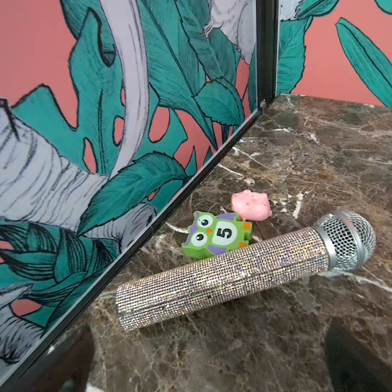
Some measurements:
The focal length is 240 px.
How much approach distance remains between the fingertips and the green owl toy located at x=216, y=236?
149 millimetres
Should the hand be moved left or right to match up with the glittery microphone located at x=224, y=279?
right
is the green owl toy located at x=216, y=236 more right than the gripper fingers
yes
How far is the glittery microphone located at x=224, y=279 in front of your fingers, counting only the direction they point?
88 millimetres
